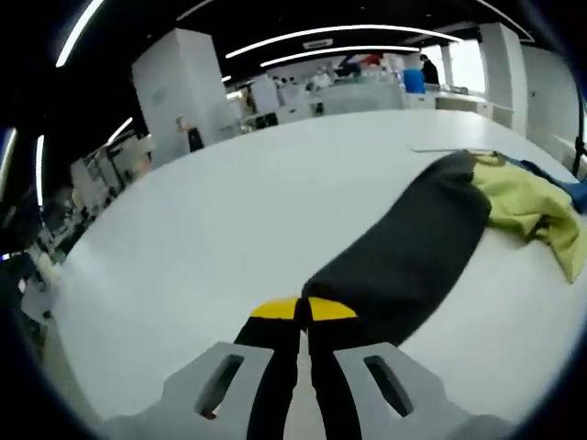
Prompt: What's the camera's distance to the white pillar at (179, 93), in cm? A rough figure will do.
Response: Close to 178 centimeters.

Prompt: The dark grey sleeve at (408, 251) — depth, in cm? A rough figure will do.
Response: Maybe 17 centimeters.

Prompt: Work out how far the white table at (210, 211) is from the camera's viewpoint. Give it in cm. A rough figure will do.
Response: Its depth is about 35 centimeters.

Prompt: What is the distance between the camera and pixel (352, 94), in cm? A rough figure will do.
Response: The depth is 86 centimeters.

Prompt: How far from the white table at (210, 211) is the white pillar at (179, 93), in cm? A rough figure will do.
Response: About 256 centimeters, straight-line.

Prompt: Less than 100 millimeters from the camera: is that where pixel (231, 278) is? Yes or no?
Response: no

